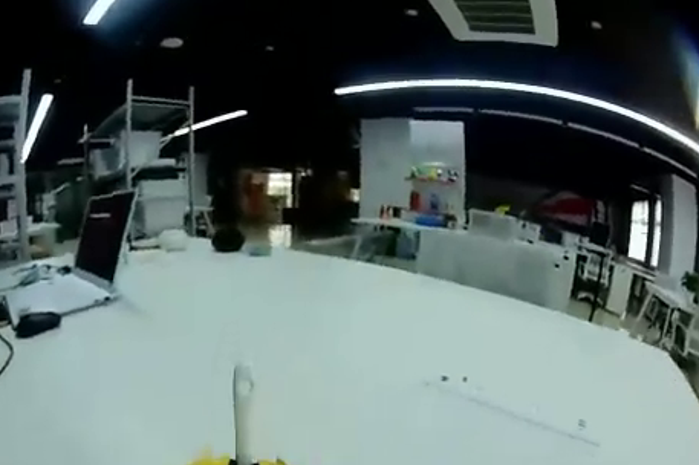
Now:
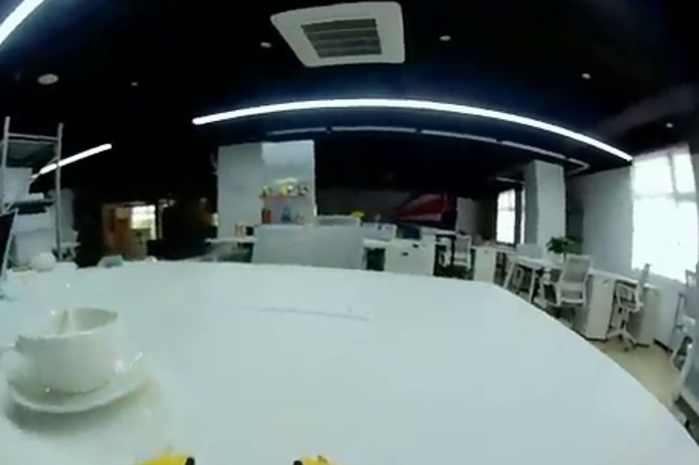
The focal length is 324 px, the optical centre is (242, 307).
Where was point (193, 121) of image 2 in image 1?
[335, 91]
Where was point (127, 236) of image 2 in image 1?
[263, 202]
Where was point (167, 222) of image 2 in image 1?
[304, 192]
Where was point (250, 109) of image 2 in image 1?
[395, 82]
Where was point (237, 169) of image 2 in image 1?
[382, 144]
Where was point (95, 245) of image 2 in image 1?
[229, 208]
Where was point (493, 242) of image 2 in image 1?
[627, 258]
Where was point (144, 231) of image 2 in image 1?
[280, 198]
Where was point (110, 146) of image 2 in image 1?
[246, 112]
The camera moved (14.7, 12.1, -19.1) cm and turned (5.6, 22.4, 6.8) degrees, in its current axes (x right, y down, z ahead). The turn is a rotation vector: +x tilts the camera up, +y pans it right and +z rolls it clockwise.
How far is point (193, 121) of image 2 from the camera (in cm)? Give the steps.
In image 1: (335, 91)
Lens distortion: too large to triangulate
Estimated depth ≈ 414.1 cm
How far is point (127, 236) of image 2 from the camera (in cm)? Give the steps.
In image 1: (263, 202)
Lens distortion: too large to triangulate
Estimated depth ≈ 530.8 cm
